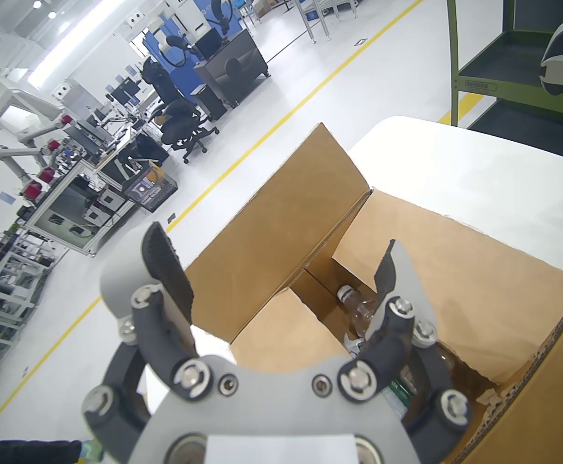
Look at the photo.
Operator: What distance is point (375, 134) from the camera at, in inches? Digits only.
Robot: 23.7
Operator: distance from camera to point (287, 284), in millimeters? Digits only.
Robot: 314
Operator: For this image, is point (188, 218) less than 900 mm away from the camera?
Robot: no
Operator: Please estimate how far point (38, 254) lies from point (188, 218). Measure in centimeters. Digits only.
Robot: 370.6
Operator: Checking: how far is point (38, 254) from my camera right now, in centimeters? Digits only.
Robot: 350.5
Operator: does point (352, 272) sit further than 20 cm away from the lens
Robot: yes
